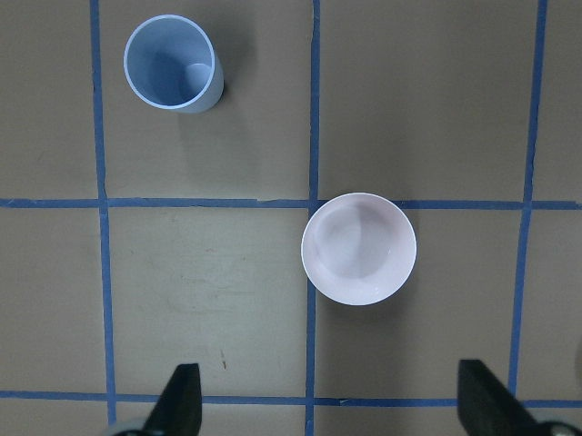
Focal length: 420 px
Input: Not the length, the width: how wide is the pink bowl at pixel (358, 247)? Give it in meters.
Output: About 0.124 m across.
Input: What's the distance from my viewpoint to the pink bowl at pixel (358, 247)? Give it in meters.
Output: About 0.483 m.
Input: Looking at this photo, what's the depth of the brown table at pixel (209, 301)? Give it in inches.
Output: Roughly 19.5 in.
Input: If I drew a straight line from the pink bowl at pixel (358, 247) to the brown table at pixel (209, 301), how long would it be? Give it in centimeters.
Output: Somewhere around 18.5 cm.
